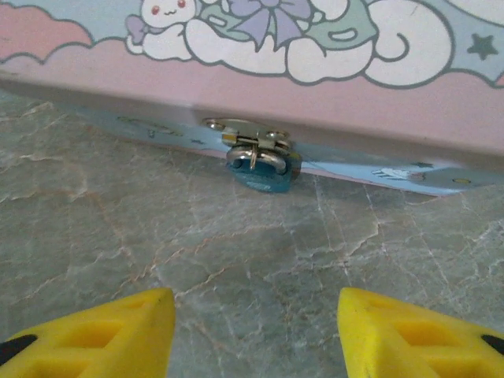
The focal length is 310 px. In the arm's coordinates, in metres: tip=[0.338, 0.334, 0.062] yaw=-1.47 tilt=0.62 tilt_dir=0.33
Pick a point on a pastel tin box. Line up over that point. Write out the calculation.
Pastel tin box: at (379, 92)
Where the gripper would land: (271, 280)
Gap right in the picture ≈ 0.032 m
Gap up in the picture ≈ 0.050 m
Picture right, in the arm's axes = (cos(yaw), sin(yaw)) = (cos(-1.47), sin(-1.47)) = (0.101, -0.995)
Picture up, in the arm's axes = (-sin(yaw), cos(yaw)) = (0.995, 0.101)
Move = gap right × picture right + gap up × picture up = 0.032 × (0.101, -0.995) + 0.050 × (0.995, 0.101) = (0.053, -0.027) m
Target = tip + move = (0.338, 0.334) + (0.053, -0.027) = (0.391, 0.307) m
Distance to move = √(0.053² + (-0.027)²) = 0.059 m
Lined up before the move (within 0.02 m)? 0.059 ≥ 0.02, so no
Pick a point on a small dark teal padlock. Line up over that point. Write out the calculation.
Small dark teal padlock: at (261, 169)
Where the gripper would land: (271, 280)
Gap right in the picture ≈ 0.000 m
Gap up in the picture ≈ 0.043 m
Picture right, in the arm's axes = (cos(yaw), sin(yaw)) = (cos(-1.47), sin(-1.47)) = (0.101, -0.995)
Picture up, in the arm's axes = (-sin(yaw), cos(yaw)) = (0.995, 0.101)
Move = gap right × picture right + gap up × picture up = 0.000 × (0.101, -0.995) + 0.043 × (0.995, 0.101) = (0.043, 0.004) m
Target = tip + move = (0.338, 0.334) + (0.043, 0.004) = (0.381, 0.338) m
Distance to move = √(0.043² + 0.004²) = 0.043 m
Lined up before the move (within 0.02 m)? 0.043 ≥ 0.02, so no
